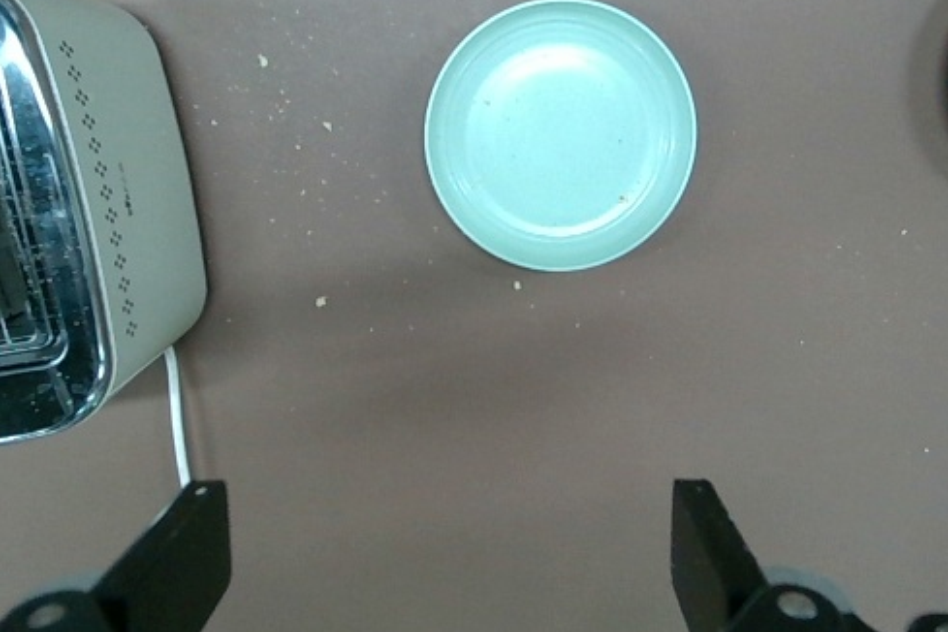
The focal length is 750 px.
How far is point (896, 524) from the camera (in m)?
0.64
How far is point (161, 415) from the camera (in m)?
0.58
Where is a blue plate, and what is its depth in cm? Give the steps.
Location: (561, 117)
Opposite edges: (438, 195), (681, 74)
Apparent size = √((681 − 438)² + (195 − 74)²) = 271 px
Actual size ≈ 19.9 cm
Depth = focal length × actual size / apparent size = 750 × 19.9 / 271 = 55.1 cm
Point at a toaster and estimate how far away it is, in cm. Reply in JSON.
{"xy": [31, 150], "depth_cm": 37.3}
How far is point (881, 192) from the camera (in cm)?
59.0
